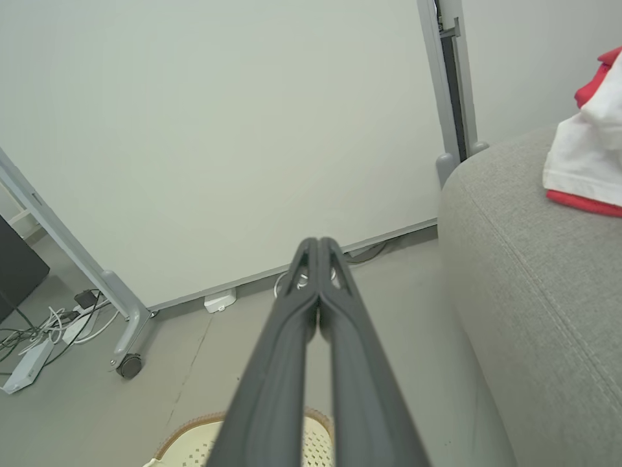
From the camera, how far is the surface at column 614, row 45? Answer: The depth of the surface at column 614, row 45 is 58.7 cm.
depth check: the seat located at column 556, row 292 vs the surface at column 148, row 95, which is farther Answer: Between the seat located at column 556, row 292 and the surface at column 148, row 95, the object deeper in the scene is the surface at column 148, row 95.
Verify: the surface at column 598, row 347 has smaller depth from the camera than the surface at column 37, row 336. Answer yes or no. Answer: yes
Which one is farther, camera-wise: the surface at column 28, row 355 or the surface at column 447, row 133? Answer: Of the two, the surface at column 28, row 355 and the surface at column 447, row 133, the farther is the surface at column 28, row 355.
